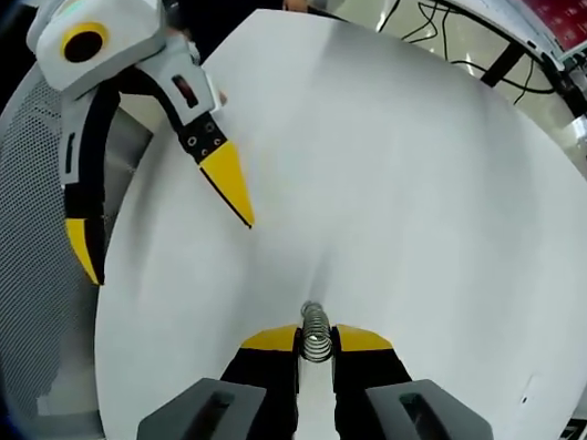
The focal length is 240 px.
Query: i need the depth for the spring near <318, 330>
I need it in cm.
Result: Approx. 11cm.
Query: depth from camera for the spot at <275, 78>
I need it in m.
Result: Approx. 0.23m.
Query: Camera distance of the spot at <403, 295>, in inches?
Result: Approx. 7in.
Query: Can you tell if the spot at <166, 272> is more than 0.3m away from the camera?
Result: No.
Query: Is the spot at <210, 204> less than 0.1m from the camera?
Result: No.
